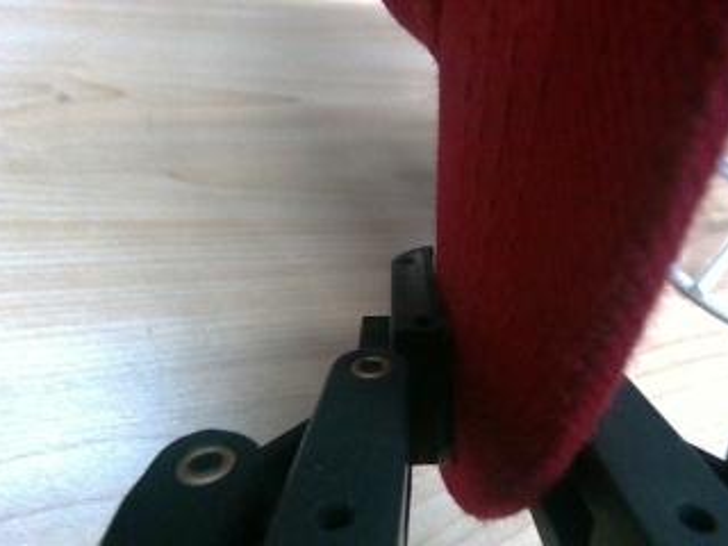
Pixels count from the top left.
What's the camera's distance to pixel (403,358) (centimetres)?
7.6 centimetres, roughly.
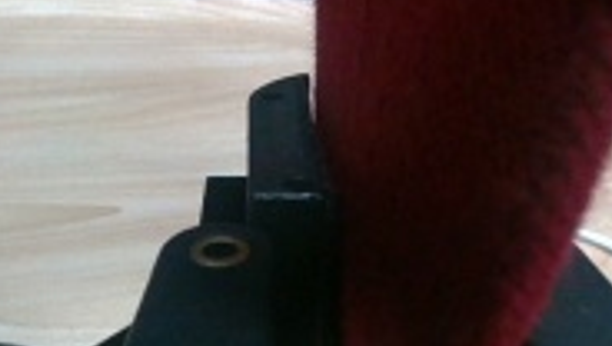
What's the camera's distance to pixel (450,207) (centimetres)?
6.4 centimetres, roughly.
